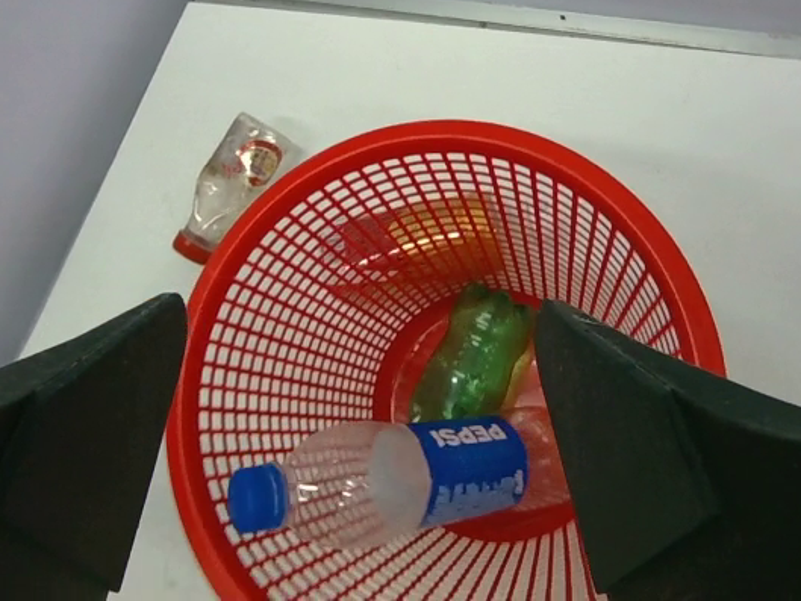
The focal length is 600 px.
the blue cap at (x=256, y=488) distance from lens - 9 inches
